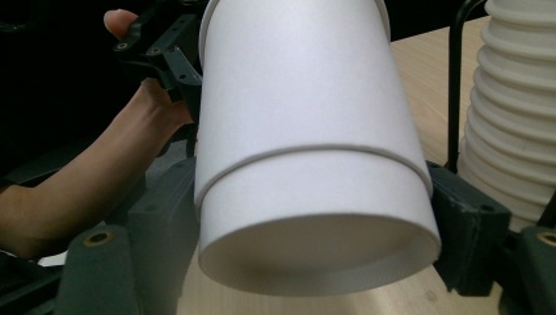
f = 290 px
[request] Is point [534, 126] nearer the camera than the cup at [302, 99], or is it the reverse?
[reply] cup at [302, 99]
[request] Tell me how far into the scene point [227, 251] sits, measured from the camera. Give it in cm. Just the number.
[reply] 6.6
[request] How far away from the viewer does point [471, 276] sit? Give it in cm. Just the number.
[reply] 6.8
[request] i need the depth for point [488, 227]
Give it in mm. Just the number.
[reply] 64
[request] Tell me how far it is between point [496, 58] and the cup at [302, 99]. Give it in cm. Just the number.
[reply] 12.8
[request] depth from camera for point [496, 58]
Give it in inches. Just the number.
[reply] 5.3
